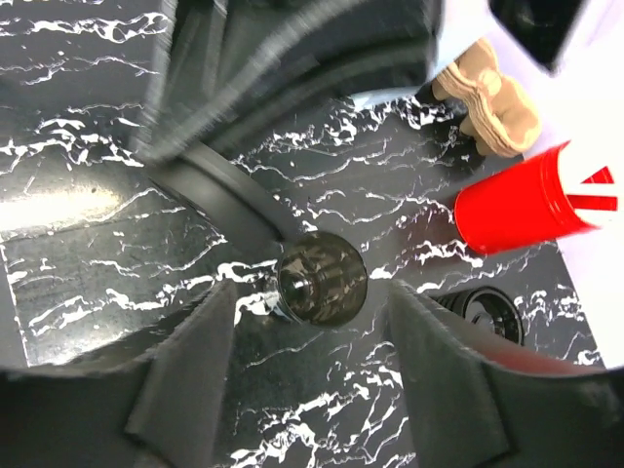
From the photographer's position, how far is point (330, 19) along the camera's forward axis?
129mm

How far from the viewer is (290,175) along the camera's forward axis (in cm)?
44.9

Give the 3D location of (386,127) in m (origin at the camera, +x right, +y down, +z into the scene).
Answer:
(0.097, -0.153, 0.525)

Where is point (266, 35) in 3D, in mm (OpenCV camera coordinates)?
(-18, -75, 140)

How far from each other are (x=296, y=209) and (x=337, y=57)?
29.7cm

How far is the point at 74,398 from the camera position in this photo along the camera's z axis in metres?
0.05

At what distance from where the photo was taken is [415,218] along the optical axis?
509 mm

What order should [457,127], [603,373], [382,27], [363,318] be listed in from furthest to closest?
[457,127] → [363,318] → [382,27] → [603,373]

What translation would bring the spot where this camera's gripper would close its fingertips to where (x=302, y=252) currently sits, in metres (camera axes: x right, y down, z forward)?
(-0.013, -0.004, 0.282)

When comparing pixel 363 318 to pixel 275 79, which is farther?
pixel 363 318

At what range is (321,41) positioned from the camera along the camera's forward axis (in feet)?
0.45

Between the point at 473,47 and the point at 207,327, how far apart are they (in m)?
0.60

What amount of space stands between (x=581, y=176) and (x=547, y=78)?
22.1cm

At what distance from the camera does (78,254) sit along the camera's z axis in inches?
13.56

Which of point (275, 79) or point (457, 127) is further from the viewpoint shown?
point (457, 127)

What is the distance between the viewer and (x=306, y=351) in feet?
1.34

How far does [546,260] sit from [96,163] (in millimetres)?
627

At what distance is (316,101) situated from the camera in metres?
0.16

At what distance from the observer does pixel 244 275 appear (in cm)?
40.1

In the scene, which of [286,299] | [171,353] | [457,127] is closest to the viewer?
[171,353]

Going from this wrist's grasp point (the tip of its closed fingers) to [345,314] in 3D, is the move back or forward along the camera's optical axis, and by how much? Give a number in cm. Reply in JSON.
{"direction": "forward", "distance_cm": 20.8}

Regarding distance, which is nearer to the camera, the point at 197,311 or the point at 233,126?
the point at 197,311

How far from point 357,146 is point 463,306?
236 millimetres

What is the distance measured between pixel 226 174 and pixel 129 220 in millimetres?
262

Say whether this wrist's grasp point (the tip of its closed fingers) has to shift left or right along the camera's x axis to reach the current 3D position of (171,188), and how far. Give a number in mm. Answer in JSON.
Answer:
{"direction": "left", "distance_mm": 57}

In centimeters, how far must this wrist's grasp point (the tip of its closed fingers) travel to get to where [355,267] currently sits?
26.3

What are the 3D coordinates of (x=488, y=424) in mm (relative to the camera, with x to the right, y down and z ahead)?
(28, 30, 61)
